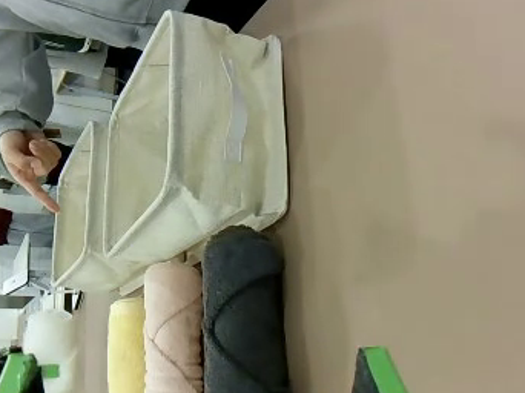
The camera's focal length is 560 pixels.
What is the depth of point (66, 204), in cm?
105.2
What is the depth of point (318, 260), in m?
0.501
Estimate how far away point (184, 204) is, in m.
0.536
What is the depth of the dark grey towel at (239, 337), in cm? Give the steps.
Physical span ≈ 7.3 cm
Edges: (204, 340), (283, 335)
Span in pixels = √((283 − 204)² + (340 − 335)²) = 79 px
Depth = focal length × physical span ÷ span in pixels = 560 × 7.3 ÷ 79 = 51.7 cm
